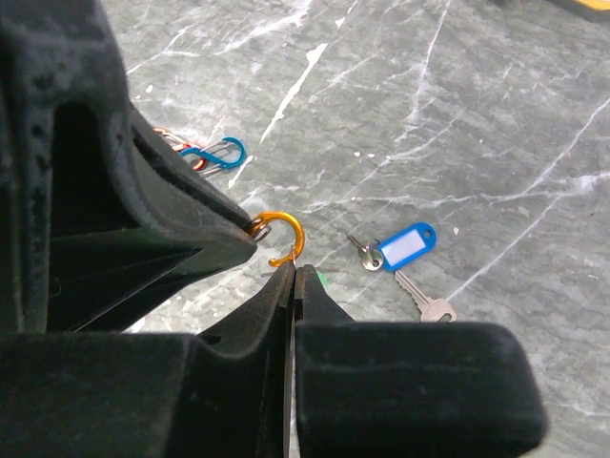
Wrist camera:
Q: From the camera, how far is the point at (277, 16) (cm)?
A: 31.1
Q: Checking: how far is the point at (497, 270) from my camera right now (cm)?
A: 27.1
Q: What's the z-distance of the point at (460, 287) from the camera (cm)?
A: 26.8
Q: Q: distance between the point at (337, 38) and the point at (555, 94) (cm)?
A: 18.1
Q: Taking depth into account, what's the distance between the point at (460, 287) and the point at (552, 334) (cm)?
A: 7.1
Q: The point at (337, 38) — depth (cm)?
A: 30.7
Q: Depth of the point at (552, 334) from the viewer (cm)?
A: 26.2
Q: From this vantage point, how far off is the point at (555, 94) (cm)?
A: 29.8
